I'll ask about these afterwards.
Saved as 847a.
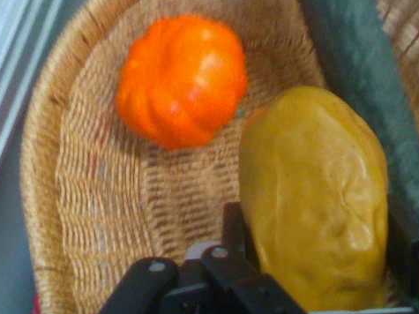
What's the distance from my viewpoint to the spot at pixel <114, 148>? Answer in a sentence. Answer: In camera coordinates, the spot at pixel <114, 148> has a depth of 32.9 cm.
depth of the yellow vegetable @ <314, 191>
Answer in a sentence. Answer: From where the picture was taken, the yellow vegetable @ <314, 191> is about 15.6 cm away.
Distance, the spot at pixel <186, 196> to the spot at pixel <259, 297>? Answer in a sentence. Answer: Taking depth into account, the spot at pixel <186, 196> and the spot at pixel <259, 297> are 22.7 cm apart.
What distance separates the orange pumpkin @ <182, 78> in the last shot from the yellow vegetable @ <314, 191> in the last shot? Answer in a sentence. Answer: The distance of the orange pumpkin @ <182, 78> in the last shot from the yellow vegetable @ <314, 191> in the last shot is about 15.3 cm.
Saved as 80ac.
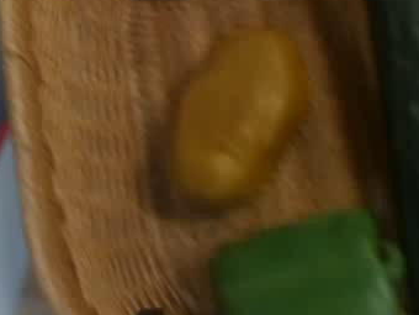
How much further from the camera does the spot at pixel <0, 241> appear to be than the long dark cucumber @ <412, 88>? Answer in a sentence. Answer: The spot at pixel <0, 241> sits deeper in the scene than the long dark cucumber @ <412, 88>, by 5.2 cm.
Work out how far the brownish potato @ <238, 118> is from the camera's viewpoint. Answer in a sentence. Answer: The range from the camera to the brownish potato @ <238, 118> is 32.7 cm.
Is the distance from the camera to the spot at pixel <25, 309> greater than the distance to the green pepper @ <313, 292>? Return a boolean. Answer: True
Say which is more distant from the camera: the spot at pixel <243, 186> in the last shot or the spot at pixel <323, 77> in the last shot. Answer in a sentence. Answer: Of the spot at pixel <243, 186> in the last shot and the spot at pixel <323, 77> in the last shot, the more remote from the camera is the spot at pixel <323, 77> in the last shot.
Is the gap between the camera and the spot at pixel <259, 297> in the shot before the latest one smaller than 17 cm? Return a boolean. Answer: True
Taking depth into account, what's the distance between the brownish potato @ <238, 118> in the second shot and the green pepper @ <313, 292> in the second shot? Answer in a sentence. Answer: Measured point to point, the brownish potato @ <238, 118> in the second shot and the green pepper @ <313, 292> in the second shot are 8.1 cm apart.
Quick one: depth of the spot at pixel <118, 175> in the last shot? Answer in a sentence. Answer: The z-distance from the camera to the spot at pixel <118, 175> in the last shot is 36.7 cm.
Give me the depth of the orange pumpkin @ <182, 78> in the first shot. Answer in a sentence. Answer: Seen from the camera, the orange pumpkin @ <182, 78> in the first shot lies at a depth of 29.2 cm.
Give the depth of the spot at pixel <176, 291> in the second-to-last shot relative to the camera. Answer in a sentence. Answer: The distance between the lens and the spot at pixel <176, 291> in the second-to-last shot is 12.9 cm.
